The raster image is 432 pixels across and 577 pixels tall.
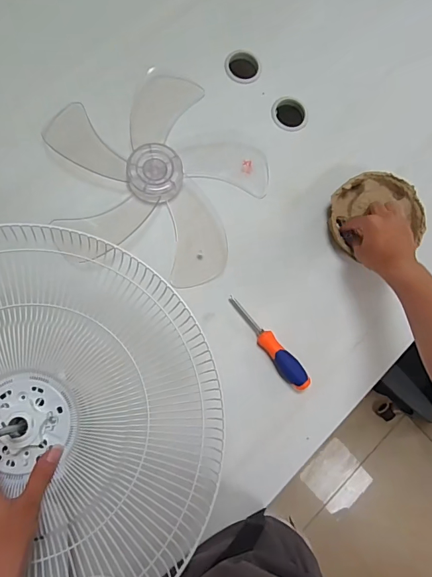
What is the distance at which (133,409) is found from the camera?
47.1cm

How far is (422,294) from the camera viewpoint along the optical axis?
1.613 ft

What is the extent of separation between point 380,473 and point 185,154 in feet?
4.226

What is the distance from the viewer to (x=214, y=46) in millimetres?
729

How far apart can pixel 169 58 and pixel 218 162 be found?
0.216m

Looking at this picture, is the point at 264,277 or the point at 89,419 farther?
the point at 264,277

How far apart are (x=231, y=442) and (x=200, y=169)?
44.3 centimetres

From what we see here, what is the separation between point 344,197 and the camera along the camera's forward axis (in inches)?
27.60

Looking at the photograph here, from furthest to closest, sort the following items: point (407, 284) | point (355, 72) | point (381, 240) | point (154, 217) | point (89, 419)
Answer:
point (355, 72), point (154, 217), point (381, 240), point (407, 284), point (89, 419)

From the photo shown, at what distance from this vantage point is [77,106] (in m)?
0.684

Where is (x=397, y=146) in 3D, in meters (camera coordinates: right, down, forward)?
(0.342, -0.267, 0.757)

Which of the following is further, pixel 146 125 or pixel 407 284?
pixel 146 125

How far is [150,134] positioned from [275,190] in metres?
0.235

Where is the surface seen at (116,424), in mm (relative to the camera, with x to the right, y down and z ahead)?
(-115, 157, 465)

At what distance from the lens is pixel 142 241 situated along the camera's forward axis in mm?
641

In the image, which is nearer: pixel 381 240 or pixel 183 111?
pixel 381 240

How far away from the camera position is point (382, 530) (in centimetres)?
136.4

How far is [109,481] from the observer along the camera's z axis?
1.484 feet

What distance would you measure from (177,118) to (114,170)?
0.145 metres

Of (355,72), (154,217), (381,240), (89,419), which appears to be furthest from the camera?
(355,72)

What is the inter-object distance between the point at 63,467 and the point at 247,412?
0.284 meters

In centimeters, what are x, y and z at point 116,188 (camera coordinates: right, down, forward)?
(-16.4, -16.5, 66.0)

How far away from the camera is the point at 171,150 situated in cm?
65.9
